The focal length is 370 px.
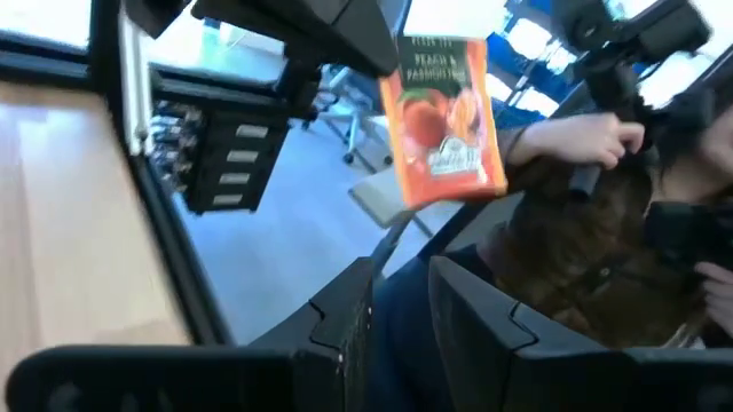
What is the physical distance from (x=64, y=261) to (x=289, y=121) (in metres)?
0.37

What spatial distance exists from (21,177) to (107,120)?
0.376 ft

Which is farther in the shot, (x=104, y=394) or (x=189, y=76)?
(x=189, y=76)

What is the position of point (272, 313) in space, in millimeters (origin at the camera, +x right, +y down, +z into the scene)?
(-328, 344, 1235)

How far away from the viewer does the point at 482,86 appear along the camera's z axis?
0.18 m

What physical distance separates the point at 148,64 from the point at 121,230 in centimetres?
18.2

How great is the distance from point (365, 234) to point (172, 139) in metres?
1.36

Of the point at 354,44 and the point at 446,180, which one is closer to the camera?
the point at 354,44

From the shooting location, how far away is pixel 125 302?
9.91 inches

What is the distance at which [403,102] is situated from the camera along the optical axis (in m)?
0.17

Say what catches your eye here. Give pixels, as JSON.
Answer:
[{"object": "person", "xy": [596, 247]}]

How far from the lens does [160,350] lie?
0.04 m

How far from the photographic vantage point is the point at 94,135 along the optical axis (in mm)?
354

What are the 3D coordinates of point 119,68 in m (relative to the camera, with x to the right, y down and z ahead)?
(-0.259, -0.147, 0.379)

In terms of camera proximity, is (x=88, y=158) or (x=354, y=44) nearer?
(x=354, y=44)

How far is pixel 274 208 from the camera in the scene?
1633mm

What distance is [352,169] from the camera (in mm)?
2224

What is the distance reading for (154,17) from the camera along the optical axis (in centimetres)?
17.6
